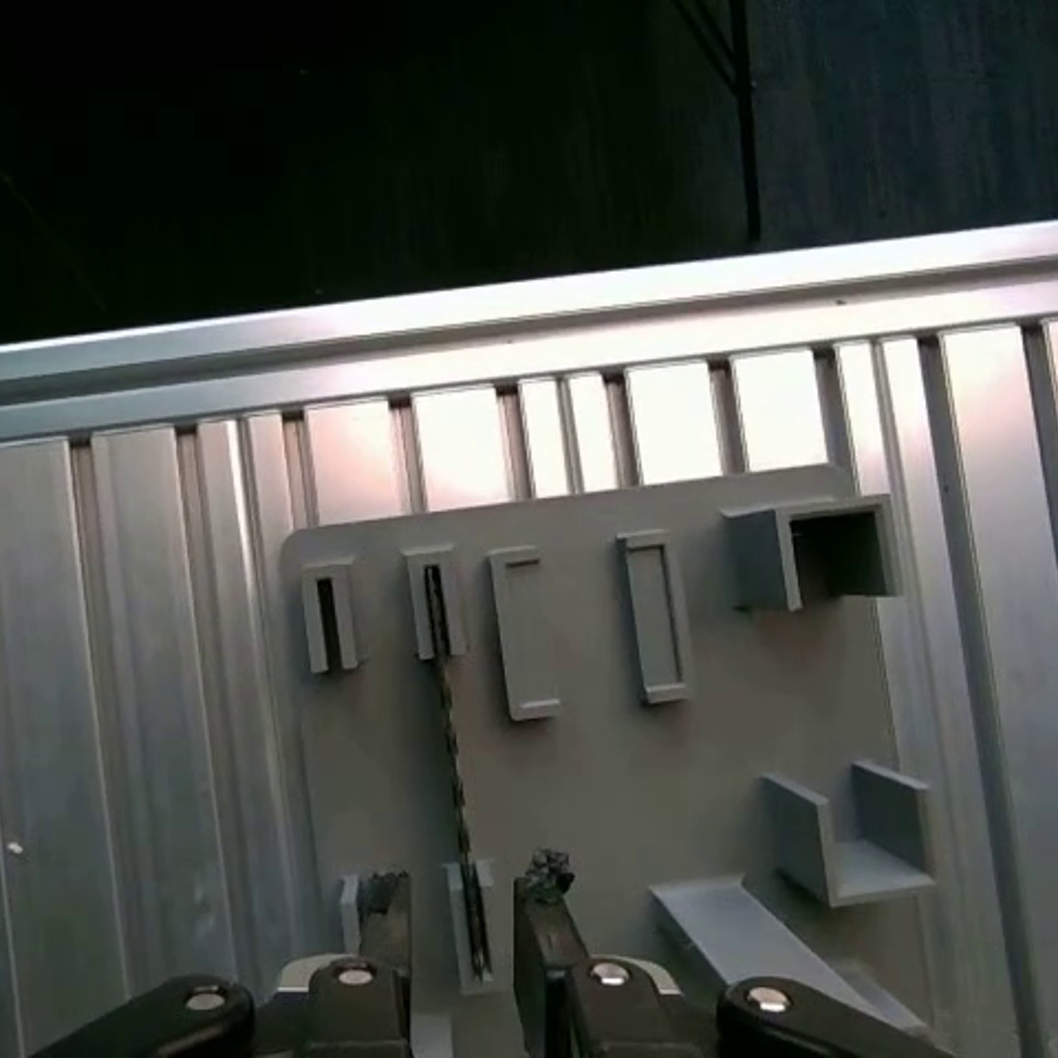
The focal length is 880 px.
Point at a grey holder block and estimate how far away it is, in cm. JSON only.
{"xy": [882, 860], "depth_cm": 28.6}
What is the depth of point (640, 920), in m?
0.309
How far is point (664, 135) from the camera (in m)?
1.177
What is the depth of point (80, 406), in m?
0.321
